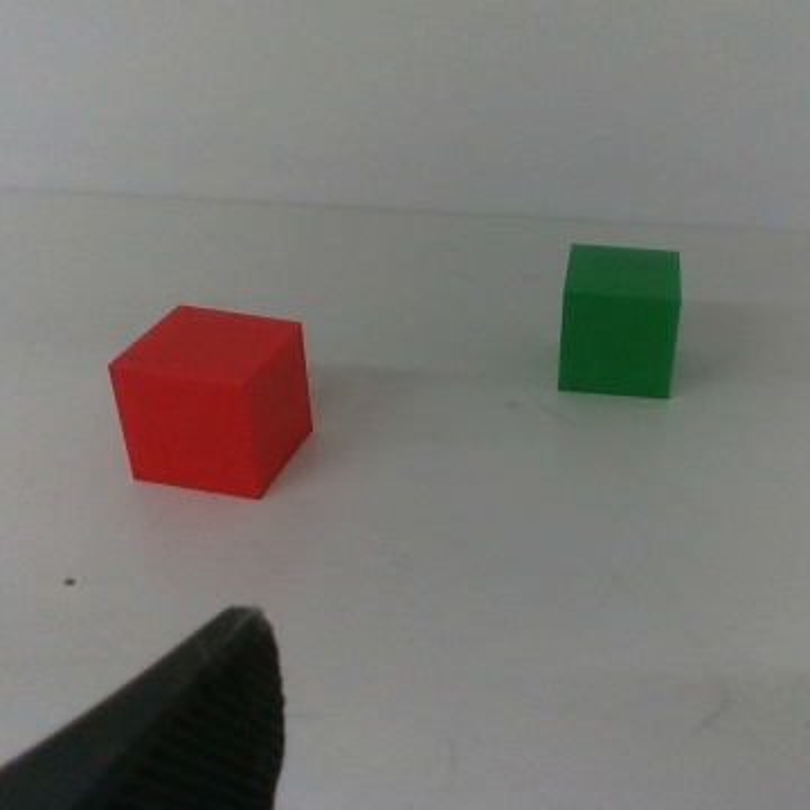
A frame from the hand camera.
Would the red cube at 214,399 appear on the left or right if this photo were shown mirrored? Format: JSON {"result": "right"}
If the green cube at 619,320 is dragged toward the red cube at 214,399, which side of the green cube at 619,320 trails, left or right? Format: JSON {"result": "right"}
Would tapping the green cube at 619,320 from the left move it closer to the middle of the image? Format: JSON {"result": "no"}
